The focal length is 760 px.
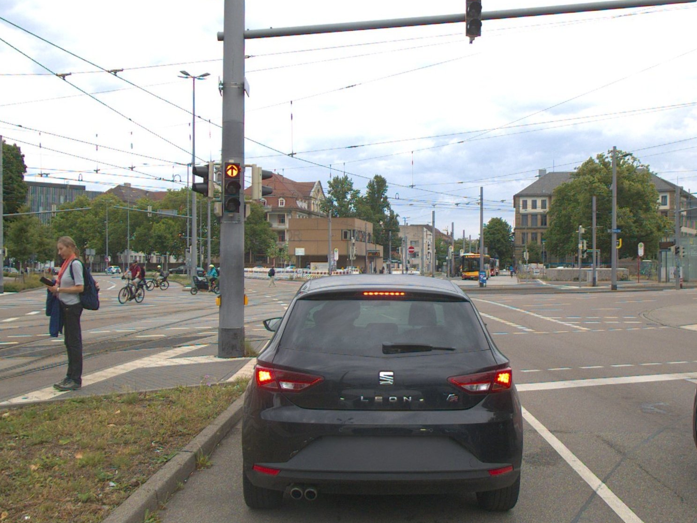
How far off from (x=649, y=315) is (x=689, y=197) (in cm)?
3022

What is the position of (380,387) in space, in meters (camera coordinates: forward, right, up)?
(4.18, 0.18, -0.66)

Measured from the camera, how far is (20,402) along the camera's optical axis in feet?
29.1

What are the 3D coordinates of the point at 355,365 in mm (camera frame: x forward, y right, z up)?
(4202, 41, -551)

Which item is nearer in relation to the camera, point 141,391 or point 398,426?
point 398,426

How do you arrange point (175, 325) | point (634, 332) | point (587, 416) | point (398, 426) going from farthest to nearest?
point (175, 325), point (634, 332), point (587, 416), point (398, 426)

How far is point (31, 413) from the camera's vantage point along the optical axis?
771cm

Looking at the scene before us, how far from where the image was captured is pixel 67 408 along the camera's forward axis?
7.71m

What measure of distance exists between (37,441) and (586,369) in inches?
333

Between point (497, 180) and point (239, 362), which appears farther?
point (497, 180)

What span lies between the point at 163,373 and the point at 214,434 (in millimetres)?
4955

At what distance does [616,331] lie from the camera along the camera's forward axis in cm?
2009

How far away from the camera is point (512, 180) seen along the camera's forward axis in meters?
36.0

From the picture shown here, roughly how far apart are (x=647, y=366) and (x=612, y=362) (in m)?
0.63

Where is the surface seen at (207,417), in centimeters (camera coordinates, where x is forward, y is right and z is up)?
(719, -133, -140)

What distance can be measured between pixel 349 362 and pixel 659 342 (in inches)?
582

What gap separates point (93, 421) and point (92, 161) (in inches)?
927

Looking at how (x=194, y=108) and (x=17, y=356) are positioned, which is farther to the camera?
(x=194, y=108)

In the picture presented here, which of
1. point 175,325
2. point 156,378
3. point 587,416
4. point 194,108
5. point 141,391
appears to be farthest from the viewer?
point 194,108

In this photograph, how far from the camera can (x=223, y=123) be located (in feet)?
42.6

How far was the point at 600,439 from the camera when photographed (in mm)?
6927

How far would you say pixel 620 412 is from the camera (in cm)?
823

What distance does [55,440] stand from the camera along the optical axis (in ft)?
20.7
